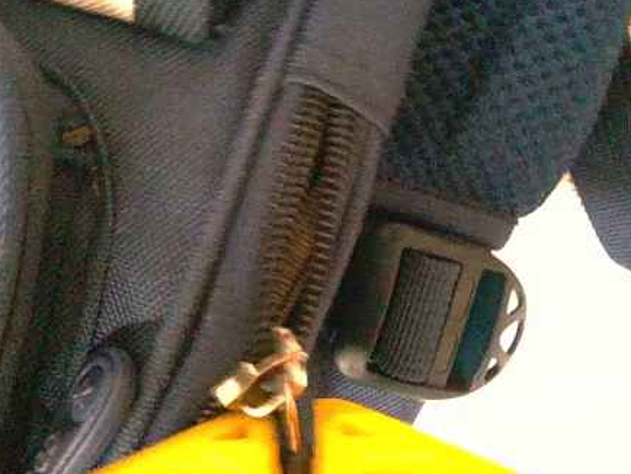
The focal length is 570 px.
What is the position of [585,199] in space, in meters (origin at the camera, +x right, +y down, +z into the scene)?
(0.071, -0.010, 0.152)

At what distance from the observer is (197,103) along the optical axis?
0.086 meters

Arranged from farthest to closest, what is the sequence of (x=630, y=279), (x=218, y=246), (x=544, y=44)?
1. (x=630, y=279)
2. (x=544, y=44)
3. (x=218, y=246)

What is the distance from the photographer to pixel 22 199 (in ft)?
0.250

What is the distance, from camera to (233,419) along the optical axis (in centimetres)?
8.3

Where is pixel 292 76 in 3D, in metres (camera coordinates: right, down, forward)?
(-0.003, -0.023, 0.081)

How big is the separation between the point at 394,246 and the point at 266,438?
0.042m

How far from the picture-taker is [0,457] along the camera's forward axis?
0.083 m

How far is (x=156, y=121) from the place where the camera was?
3.43 inches

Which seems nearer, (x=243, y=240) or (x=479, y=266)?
(x=243, y=240)

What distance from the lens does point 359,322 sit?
0.344ft

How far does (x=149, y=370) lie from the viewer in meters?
0.083

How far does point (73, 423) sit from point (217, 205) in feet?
0.125

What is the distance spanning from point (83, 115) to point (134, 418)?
0.047 m

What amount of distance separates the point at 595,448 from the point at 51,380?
149mm

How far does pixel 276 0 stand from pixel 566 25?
56 mm

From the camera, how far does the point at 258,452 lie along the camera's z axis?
72 mm

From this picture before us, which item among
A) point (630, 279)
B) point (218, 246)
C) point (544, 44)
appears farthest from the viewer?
point (630, 279)

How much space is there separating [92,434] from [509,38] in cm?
9.8

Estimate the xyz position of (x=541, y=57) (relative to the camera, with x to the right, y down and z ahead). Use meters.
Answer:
(0.042, -0.033, 0.105)

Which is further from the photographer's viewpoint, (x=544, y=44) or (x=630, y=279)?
(x=630, y=279)

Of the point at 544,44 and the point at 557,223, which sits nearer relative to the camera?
the point at 544,44

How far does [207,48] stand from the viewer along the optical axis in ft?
0.285
